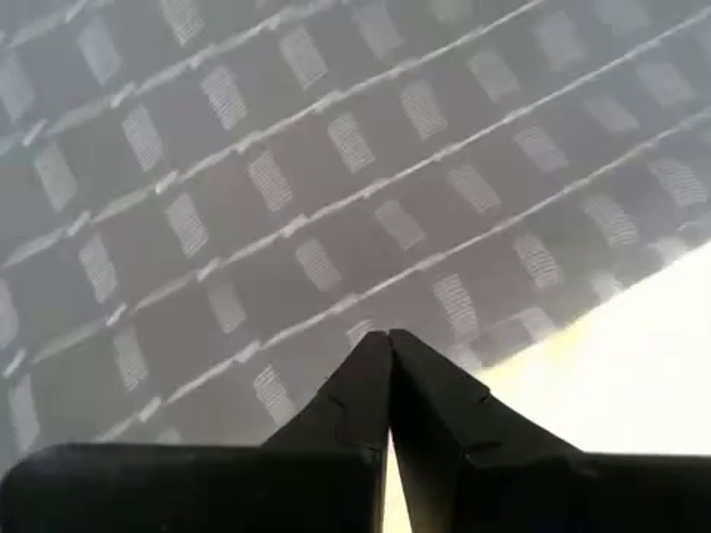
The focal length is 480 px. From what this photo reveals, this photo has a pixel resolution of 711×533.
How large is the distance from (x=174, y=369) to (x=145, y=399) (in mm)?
13

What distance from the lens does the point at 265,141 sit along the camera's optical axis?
177 millimetres

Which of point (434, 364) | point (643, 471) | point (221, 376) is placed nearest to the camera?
point (643, 471)

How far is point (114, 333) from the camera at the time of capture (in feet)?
0.523

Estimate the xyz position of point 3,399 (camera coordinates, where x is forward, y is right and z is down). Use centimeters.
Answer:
(15.1, -11.7, 4.4)

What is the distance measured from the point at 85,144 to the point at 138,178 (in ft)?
0.077

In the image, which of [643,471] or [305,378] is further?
[305,378]

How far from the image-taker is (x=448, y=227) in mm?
181

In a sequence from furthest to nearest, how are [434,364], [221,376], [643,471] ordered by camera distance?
[221,376]
[434,364]
[643,471]

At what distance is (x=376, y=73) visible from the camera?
18.7 centimetres

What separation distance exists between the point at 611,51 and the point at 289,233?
154 mm

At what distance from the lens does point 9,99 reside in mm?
167

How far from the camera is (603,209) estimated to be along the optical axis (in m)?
0.191

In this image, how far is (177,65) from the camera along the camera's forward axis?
17.7cm

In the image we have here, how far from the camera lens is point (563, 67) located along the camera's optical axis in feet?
0.653

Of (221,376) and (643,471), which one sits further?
(221,376)

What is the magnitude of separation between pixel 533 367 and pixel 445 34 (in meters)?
0.134

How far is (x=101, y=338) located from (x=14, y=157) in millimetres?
73

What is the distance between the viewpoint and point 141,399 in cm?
15.7

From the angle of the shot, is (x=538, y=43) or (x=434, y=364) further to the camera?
(x=538, y=43)

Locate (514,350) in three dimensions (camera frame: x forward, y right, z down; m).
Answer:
(0.177, 0.058, 0.031)

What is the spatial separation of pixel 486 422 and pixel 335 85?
15.2 cm

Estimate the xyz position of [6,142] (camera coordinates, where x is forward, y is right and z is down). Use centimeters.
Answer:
(16.4, -12.5, -4.4)
